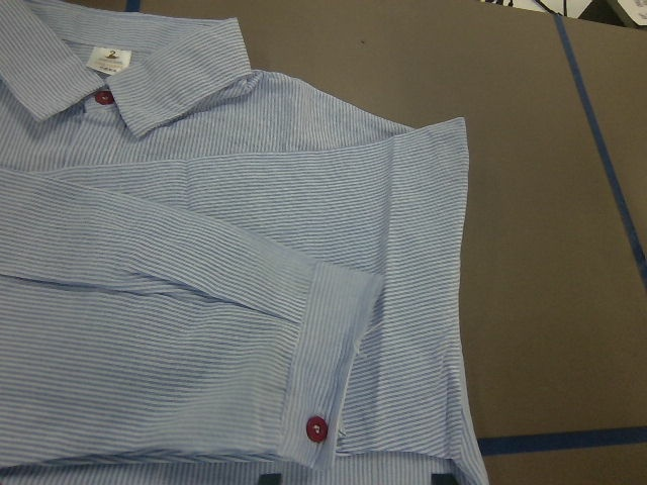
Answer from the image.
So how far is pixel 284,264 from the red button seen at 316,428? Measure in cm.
10.2cm
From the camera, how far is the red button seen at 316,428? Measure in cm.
24.5cm
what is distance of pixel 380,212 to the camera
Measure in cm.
32.7cm
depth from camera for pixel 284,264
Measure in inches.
11.8in
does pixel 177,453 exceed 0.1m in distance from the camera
yep
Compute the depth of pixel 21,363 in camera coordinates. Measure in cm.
23.5cm
